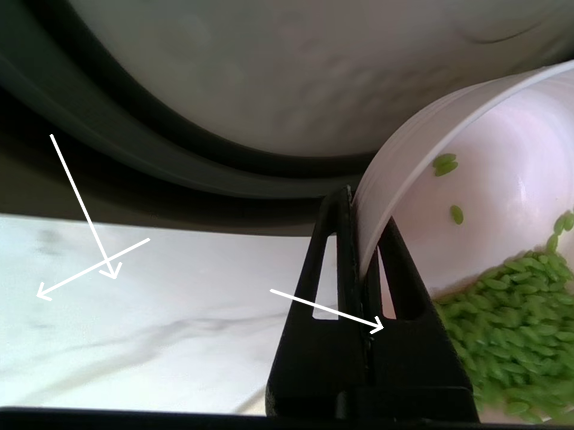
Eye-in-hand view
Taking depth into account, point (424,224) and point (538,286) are 5.9 centimetres apart.
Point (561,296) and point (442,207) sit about 6.3 centimetres from each other.
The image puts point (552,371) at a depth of 15.2 centimetres.
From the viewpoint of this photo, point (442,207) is 16.1 centimetres away.
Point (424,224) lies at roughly 16.3 centimetres from the camera.
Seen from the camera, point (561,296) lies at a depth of 15.6 centimetres.
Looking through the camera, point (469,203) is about 16.2 centimetres away.
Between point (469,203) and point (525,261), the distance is 3.8 centimetres.
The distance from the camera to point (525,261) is 16.6 centimetres.
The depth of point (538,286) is 16.3 centimetres.
